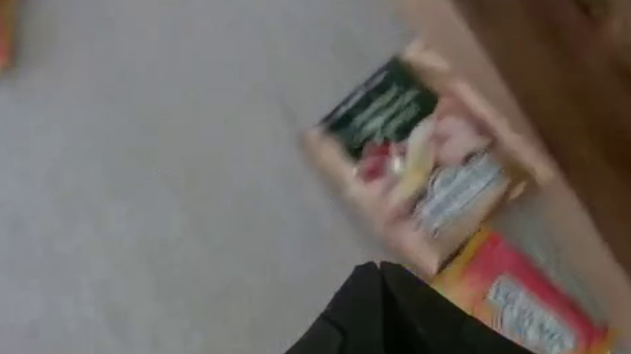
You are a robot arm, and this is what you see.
Q: how far is the spot at x=27, y=66 from the spot at x=490, y=341 in real life
In cm, please. Just the number.
A: 23.1
Q: Please estimate how far the spot at x=450, y=238 lies from the spot at x=544, y=132. In cm, please. Just the number.
A: 5.6
Q: If I'm looking through this camera, how far away is the spot at x=544, y=132, in cm? Just the number.
A: 16.6
Q: How far away does the spot at x=361, y=35 sit from the point where this was shot, in cm? Just the number.
A: 18.8
Q: From the camera, how far is the spot at x=58, y=70, in cm? Just the number.
A: 20.7
Q: Tell which is farther away: the spot at x=27, y=66 or the spot at x=164, y=288.
A: spot at x=27, y=66
Q: Check if the spot at x=490, y=341 is closer to camera than the spot at x=450, y=238. Yes or no?
A: yes
